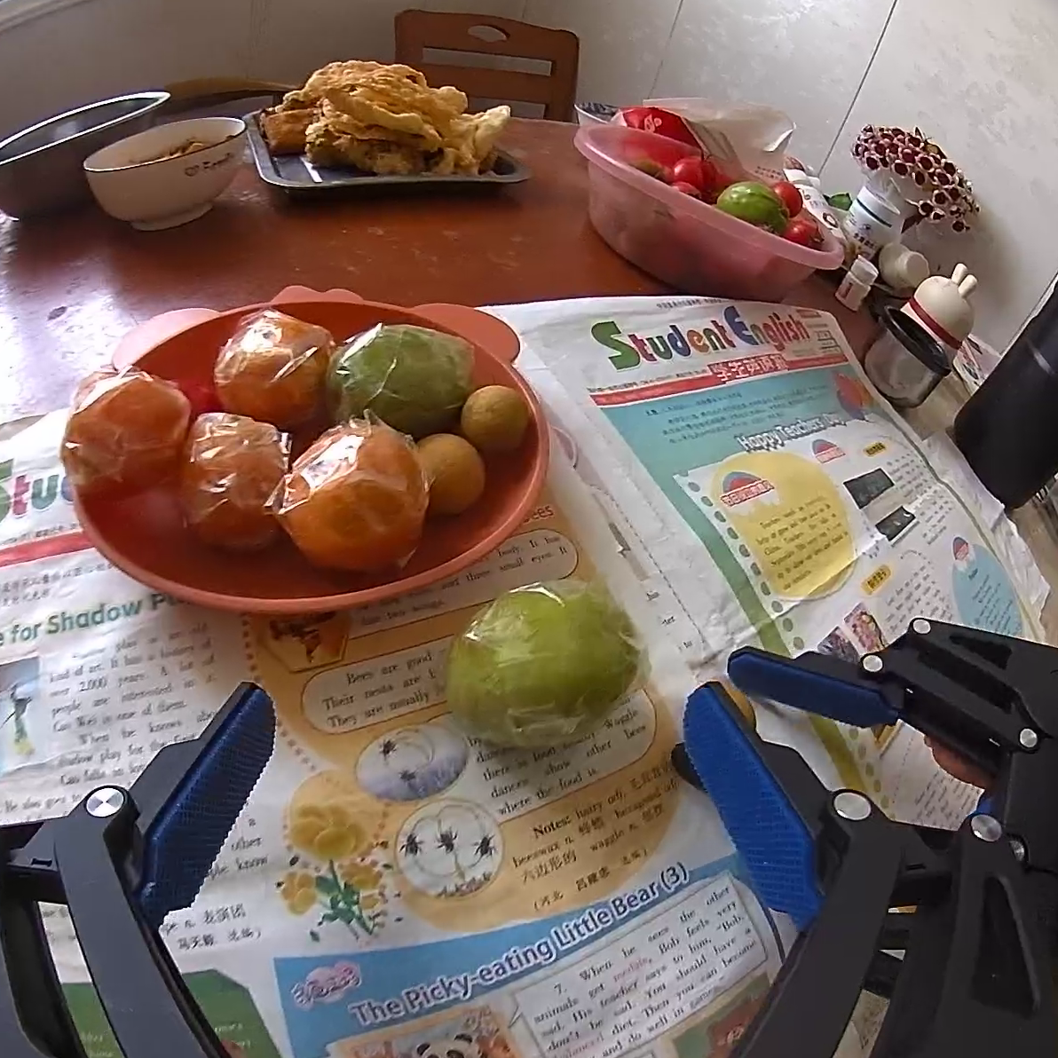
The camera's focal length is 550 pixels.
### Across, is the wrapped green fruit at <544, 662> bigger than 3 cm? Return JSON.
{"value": true}

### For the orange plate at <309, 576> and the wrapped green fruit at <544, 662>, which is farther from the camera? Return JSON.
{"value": "orange plate"}

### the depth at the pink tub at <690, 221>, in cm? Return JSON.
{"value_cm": 25.9}

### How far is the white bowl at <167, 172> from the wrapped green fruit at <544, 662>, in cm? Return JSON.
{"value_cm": 33.1}

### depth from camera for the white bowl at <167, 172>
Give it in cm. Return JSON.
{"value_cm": 22.6}

